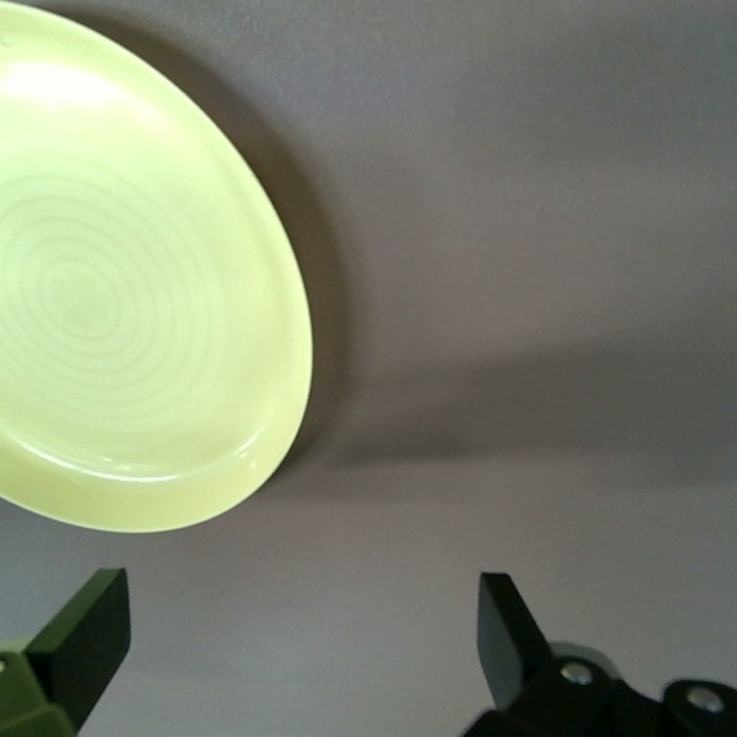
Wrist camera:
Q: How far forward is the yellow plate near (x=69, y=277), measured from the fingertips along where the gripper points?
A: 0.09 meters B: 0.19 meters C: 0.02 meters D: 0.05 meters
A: D
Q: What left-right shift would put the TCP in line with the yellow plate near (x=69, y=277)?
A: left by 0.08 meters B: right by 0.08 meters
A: A
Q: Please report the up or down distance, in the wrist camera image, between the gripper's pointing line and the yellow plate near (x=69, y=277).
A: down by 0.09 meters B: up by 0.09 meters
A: B
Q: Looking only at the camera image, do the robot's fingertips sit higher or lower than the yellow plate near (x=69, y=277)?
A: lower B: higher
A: A
